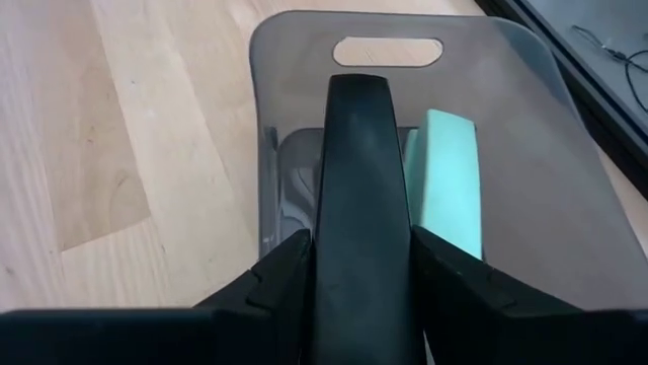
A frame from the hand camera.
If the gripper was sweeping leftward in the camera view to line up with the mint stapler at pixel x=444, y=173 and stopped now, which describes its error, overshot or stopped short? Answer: overshot
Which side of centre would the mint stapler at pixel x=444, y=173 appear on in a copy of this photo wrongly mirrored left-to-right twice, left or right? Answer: right
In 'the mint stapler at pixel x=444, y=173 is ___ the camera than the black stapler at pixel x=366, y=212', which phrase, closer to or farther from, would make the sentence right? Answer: farther from
